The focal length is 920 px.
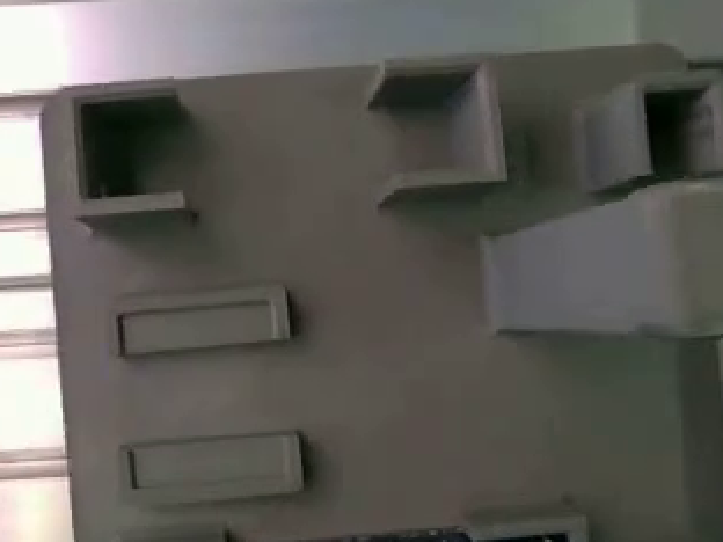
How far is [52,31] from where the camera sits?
297mm

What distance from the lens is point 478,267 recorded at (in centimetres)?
30.7

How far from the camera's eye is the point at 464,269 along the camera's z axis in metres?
0.307

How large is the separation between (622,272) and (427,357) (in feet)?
0.403

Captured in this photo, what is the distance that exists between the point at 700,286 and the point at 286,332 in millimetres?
143

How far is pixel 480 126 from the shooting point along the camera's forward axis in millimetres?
273

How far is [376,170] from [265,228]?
0.134ft

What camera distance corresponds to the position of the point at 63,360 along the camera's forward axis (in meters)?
0.288

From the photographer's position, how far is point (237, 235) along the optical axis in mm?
297

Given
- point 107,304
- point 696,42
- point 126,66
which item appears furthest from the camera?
point 696,42

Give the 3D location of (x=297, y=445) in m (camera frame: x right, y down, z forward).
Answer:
(-0.020, 0.055, 0.286)

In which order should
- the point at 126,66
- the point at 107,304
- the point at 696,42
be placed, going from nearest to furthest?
1. the point at 107,304
2. the point at 126,66
3. the point at 696,42

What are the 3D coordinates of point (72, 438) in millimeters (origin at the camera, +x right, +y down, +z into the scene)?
(-93, 54, 287)

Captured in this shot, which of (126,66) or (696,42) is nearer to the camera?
(126,66)

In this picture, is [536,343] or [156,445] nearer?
[156,445]

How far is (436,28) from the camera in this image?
315 millimetres

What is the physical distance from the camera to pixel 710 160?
285 millimetres

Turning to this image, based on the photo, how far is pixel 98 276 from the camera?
0.290m

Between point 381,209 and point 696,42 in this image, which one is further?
point 696,42

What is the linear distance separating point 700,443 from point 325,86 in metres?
0.171

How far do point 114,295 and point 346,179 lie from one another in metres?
0.084

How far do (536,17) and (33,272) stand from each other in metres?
0.189

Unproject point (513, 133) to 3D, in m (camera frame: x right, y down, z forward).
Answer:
(0.049, -0.045, 0.311)
